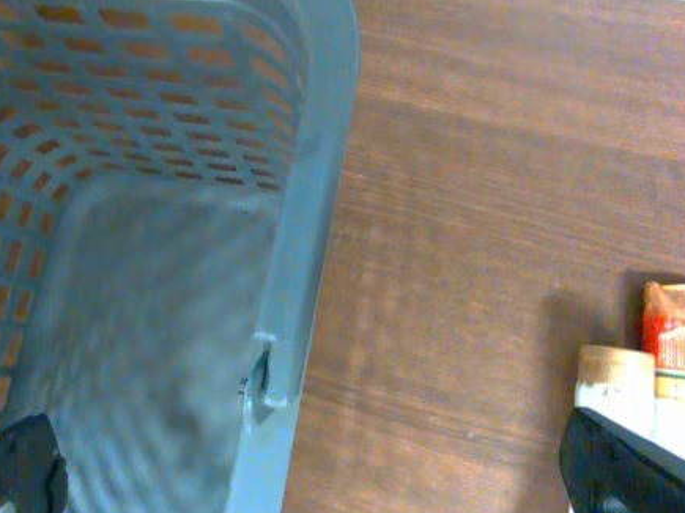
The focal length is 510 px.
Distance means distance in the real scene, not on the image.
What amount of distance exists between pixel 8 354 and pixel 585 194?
485 millimetres

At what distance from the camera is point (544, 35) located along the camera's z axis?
1.540ft

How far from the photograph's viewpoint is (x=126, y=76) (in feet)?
0.903

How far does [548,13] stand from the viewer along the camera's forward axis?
1.553 ft

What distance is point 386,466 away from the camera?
405mm

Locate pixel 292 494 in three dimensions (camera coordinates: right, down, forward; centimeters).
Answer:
(-4.1, 19.1, 40.5)

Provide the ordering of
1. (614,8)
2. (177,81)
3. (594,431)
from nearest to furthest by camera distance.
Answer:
(594,431), (177,81), (614,8)

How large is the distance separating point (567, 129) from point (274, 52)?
0.320m

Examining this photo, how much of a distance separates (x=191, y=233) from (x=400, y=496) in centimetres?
26.7

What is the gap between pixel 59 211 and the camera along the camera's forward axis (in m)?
0.413

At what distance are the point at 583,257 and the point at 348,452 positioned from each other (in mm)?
248

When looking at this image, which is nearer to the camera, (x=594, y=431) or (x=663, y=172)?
(x=594, y=431)

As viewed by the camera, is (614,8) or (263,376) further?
(614,8)

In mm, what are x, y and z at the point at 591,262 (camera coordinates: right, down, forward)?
(201, 4, 426)

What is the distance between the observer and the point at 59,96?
1.018 ft

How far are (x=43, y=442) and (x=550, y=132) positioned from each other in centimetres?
45.3

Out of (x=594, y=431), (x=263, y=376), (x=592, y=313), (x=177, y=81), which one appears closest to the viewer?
(x=594, y=431)

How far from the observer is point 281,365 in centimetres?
13.9

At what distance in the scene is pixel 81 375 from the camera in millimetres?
396

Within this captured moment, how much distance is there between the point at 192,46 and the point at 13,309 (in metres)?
0.276

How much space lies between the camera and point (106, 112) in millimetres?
322

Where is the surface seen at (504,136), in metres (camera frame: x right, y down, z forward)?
(0.140, -0.105, 0.453)

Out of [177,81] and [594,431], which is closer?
[594,431]
